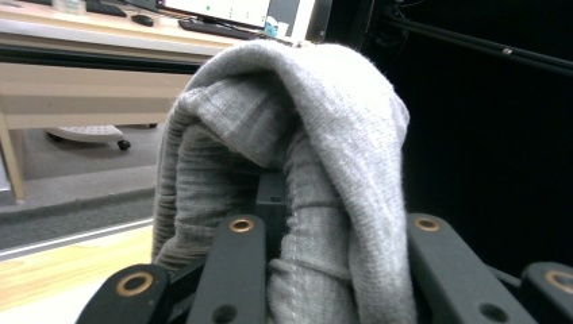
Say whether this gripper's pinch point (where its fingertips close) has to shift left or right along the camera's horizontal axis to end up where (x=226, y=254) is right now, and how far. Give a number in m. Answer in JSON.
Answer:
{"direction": "left", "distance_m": 0.024}

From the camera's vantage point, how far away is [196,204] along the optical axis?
0.116m

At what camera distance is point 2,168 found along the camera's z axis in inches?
43.37

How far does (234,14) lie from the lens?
1.642 m

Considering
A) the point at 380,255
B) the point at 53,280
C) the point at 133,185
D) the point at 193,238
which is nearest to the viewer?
the point at 380,255

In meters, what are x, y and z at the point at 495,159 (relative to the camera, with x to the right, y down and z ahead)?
(0.798, -0.008, 1.115)

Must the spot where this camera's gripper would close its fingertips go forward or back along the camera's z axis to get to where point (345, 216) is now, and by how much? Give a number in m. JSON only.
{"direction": "back", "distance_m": 0.034}

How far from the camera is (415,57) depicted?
1.367 metres

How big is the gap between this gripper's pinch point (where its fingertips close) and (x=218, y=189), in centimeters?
3.9

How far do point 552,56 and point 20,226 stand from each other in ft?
6.445

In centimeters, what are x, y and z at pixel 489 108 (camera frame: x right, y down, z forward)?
(78.5, -20.7, 112.5)

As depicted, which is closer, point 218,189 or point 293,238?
point 293,238

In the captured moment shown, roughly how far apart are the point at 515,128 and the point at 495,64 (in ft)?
0.837

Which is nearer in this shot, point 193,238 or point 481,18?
point 193,238

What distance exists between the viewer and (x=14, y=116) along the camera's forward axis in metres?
1.077

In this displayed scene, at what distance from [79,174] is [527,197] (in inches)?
75.12

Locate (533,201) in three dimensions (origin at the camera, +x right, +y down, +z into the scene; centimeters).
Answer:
(86.3, 13.9, 101.9)

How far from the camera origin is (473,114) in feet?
3.866

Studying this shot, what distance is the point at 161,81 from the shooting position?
132.0 cm

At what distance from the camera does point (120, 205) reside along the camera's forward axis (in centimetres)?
132.2

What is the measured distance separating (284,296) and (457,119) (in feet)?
4.538

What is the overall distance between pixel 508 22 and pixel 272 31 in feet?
4.234

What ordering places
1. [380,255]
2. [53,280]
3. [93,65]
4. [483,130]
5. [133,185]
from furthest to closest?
[133,185] > [483,130] > [93,65] > [53,280] > [380,255]

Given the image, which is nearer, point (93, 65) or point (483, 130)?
point (93, 65)

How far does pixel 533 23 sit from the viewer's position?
38.44 inches

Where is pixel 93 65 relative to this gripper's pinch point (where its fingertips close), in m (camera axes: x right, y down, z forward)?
(-0.585, -0.296, 0.754)

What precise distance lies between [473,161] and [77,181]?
1.758 m
